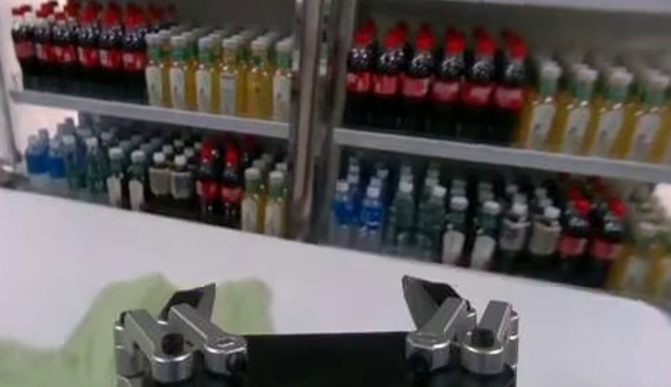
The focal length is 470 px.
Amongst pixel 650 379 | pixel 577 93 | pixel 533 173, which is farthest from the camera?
pixel 533 173

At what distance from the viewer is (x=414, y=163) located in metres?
1.38

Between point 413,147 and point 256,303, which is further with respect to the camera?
point 413,147

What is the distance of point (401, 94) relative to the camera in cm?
116.8

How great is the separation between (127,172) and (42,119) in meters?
1.00

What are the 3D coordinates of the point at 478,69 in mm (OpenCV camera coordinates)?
(327, -285, 1109)

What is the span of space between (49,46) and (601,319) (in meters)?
1.42

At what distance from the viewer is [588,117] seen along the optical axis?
3.600 feet

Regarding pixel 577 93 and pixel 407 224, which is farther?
pixel 407 224

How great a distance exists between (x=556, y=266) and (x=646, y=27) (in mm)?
684

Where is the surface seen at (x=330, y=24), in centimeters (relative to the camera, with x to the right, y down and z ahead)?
(-1.3, -38.0, 106.5)

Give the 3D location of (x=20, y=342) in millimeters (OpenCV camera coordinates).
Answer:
(-247, 116, 352)

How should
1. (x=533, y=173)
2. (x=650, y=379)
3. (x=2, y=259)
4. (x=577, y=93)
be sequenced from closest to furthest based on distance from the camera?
(x=650, y=379) < (x=2, y=259) < (x=577, y=93) < (x=533, y=173)

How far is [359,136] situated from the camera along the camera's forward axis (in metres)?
1.18

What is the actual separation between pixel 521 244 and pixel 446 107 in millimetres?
391

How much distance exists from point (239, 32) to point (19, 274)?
1069 millimetres

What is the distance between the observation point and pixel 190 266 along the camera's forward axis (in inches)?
18.26

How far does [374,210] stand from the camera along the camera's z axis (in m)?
1.25

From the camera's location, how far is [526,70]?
1167 millimetres

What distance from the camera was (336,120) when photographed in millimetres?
1184

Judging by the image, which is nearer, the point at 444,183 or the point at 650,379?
the point at 650,379

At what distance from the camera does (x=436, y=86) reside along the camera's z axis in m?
1.13

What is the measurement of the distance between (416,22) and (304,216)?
2.077 ft
